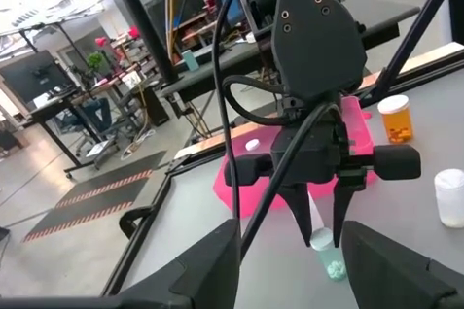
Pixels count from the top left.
Please report the distance between the fingertips and the orange bottle. Use inches. Number only. Answer: 17.0
